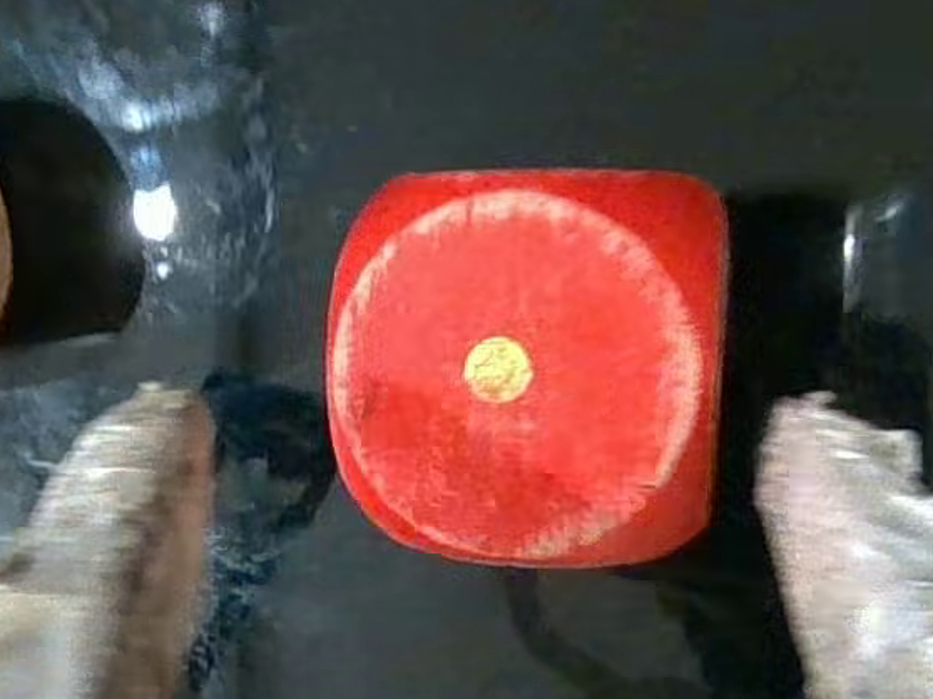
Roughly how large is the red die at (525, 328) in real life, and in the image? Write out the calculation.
Real span ≈ 4.9 cm
Opposite edges: (519, 563), (530, 170)
Span in the image = √((530 - 519)² + (563 - 170)²) = 393 px
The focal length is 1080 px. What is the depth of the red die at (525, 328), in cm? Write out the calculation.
Distance from the camera = focal length · real span / span in the image = 1080 · 4.9 / 393 = 13.5 cm
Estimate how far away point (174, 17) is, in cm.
19.6
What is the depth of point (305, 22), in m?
0.188
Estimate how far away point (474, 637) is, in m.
0.199
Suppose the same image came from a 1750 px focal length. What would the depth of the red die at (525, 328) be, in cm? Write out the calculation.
Distance from the camera = focal length · real span / span in the image = 1750 · 4.9 / 393 = 21.8 cm
